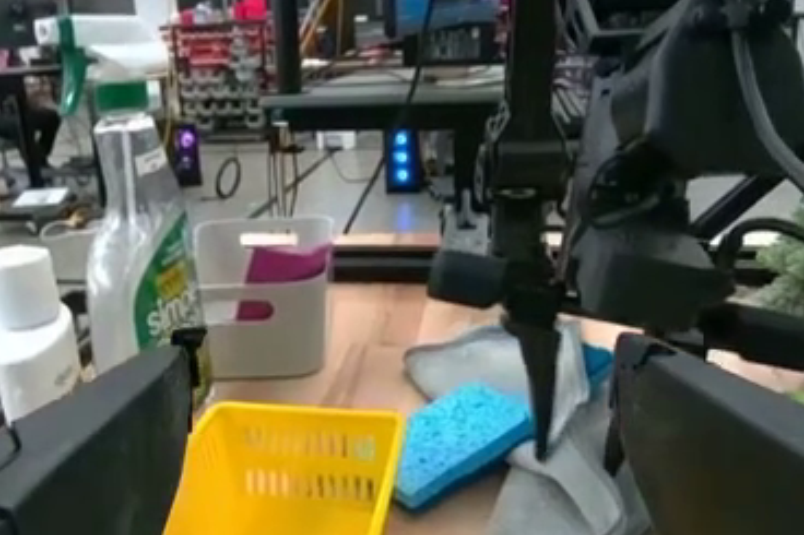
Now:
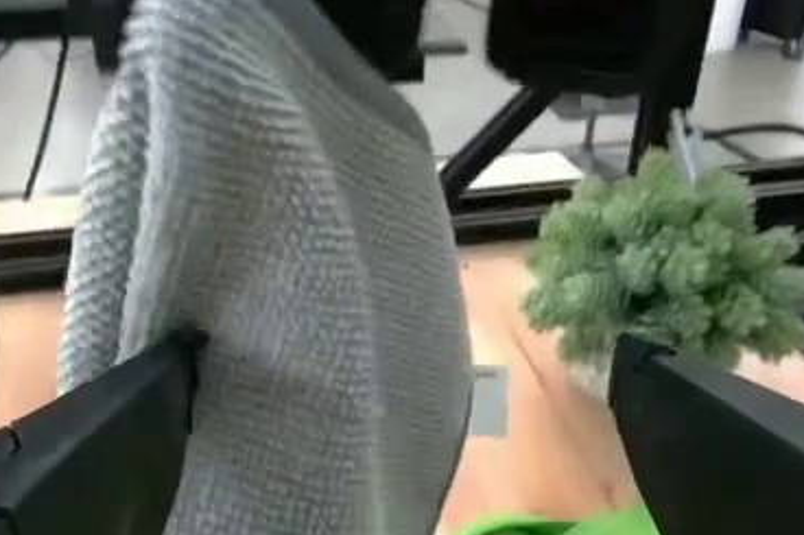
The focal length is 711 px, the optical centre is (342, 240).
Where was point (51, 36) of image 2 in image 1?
[373, 126]
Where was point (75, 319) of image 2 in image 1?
moved
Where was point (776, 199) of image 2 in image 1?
out of view
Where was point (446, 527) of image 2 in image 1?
hidden
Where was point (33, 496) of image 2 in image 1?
on the gripper
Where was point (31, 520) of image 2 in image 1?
on the gripper
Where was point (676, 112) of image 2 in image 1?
out of view
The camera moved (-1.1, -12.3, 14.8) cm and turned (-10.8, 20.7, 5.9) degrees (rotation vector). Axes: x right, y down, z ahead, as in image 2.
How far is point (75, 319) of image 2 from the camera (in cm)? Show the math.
Same point in image 1: it moved, so can't triangulate
Depth: about 10.0 cm
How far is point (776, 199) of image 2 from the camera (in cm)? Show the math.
Same point in image 1: out of view, so can't triangulate
Depth: about 64.2 cm
